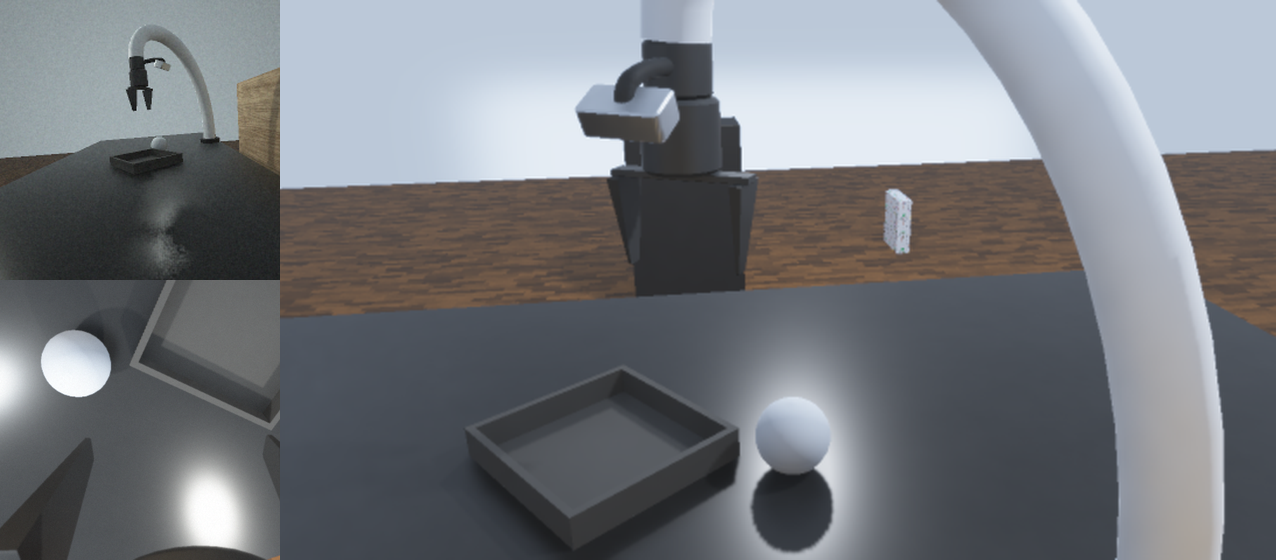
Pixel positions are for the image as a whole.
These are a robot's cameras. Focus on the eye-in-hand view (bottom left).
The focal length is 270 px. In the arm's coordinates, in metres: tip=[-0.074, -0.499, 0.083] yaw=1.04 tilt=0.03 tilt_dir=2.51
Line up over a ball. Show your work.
Ball: pixel (76, 363)
Spot straight below the gripper: (171, 360)
Error right in the image ≈ -0.088 m
Error up in the image ≈ 0.016 m
Image right, in the arm's axes = (cos(yaw), sin(yaw)) = (cos(1.04), sin(1.04)) = (0.506, 0.862)
Image up, in the arm's axes = (-sin(yaw), cos(yaw)) = (-0.862, 0.506)
Move = error right × image right + error up × image up = -0.088 × (0.506, 0.862) + 0.016 × (-0.862, 0.506) = (-0.058, -0.068) m
New position = tip + move = (-0.074, -0.499) + (-0.058, -0.068) = (-0.132, -0.567) m
Distance to move = √((-0.058)² + (-0.068)²) = 0.089 m
Lined up before moving (within 0.02 m)? 0.089 ≥ 0.02, so no
